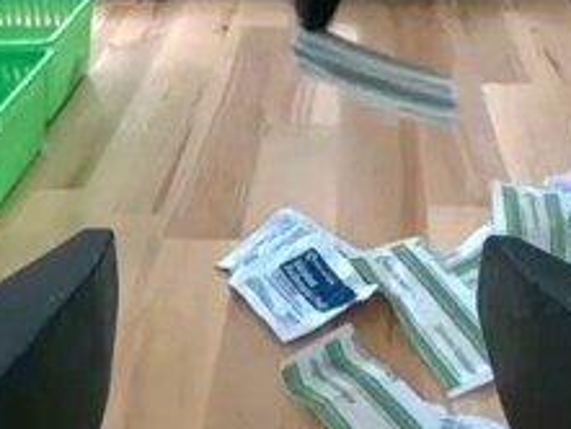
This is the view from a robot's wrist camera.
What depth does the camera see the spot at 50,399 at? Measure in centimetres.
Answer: 7.8 centimetres
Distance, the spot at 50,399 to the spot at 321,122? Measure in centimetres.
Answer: 44.2 centimetres
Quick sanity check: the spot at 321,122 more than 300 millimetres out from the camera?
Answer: Yes
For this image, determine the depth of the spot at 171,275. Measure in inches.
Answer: 15.3 inches
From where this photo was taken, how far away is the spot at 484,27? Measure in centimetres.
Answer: 63.8 centimetres
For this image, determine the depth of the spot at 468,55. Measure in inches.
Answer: 23.4 inches
